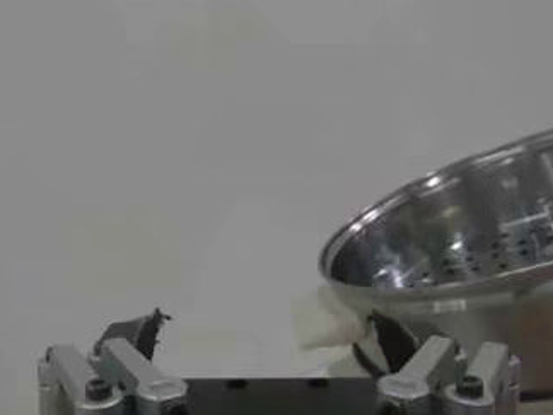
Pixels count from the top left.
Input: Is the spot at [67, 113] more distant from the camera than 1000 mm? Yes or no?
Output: no
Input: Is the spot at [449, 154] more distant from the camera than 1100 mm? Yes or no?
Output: no
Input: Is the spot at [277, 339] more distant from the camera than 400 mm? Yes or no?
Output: yes
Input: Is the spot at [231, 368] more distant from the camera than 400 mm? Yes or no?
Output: yes
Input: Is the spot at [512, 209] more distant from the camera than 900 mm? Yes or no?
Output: no
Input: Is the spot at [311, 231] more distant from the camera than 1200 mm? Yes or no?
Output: no
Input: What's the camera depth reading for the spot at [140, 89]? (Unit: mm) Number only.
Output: 640
